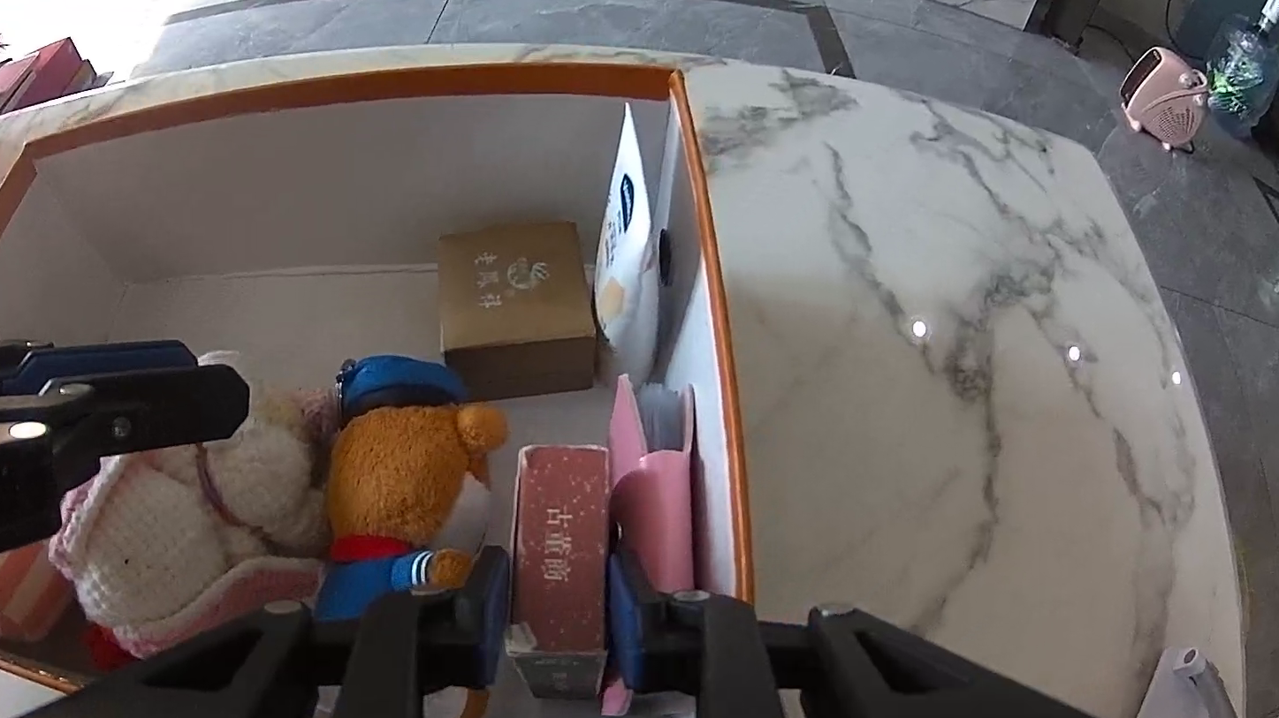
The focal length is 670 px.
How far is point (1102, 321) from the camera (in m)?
0.303
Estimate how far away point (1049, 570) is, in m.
0.240
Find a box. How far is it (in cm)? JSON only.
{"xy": [515, 298], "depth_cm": 24.8}
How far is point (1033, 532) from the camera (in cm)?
24.9
